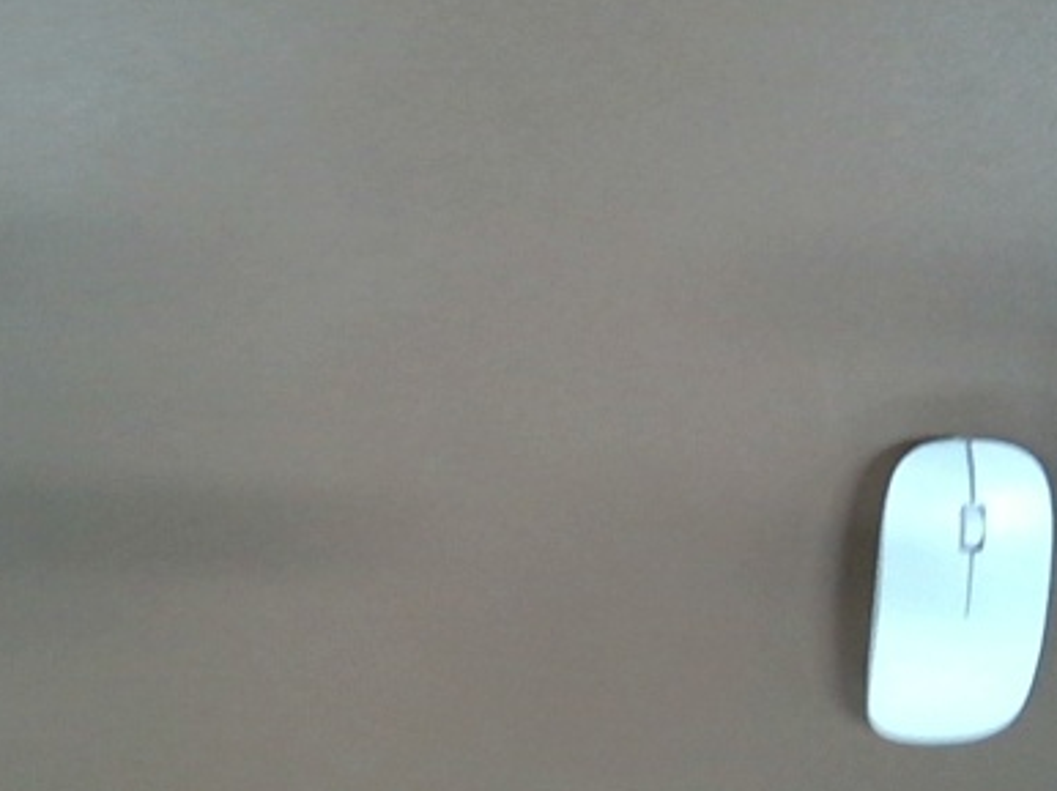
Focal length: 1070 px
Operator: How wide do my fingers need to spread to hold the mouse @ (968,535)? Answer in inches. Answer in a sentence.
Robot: A gripper closing on the mouse @ (968,535) needs an opening of about 2.2 in.
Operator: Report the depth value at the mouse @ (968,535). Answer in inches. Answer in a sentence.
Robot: The mouse @ (968,535) is at a depth of 13.6 in.
